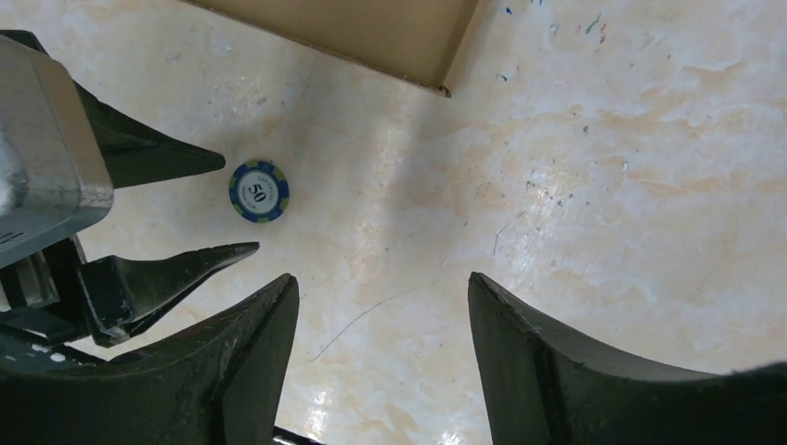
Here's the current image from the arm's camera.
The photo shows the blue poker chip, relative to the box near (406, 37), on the left.
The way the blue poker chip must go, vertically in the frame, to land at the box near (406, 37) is up.
